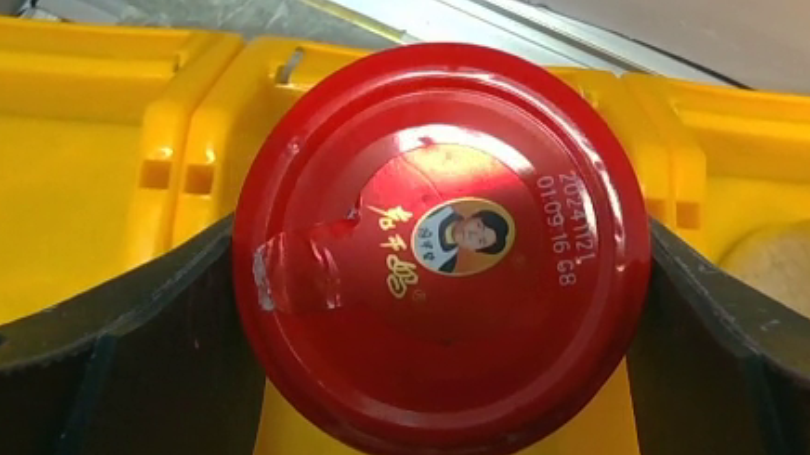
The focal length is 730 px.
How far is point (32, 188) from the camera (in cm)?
23.5
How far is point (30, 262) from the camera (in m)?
0.23
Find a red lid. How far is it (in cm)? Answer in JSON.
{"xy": [441, 236], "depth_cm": 10.6}
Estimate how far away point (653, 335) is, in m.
0.08
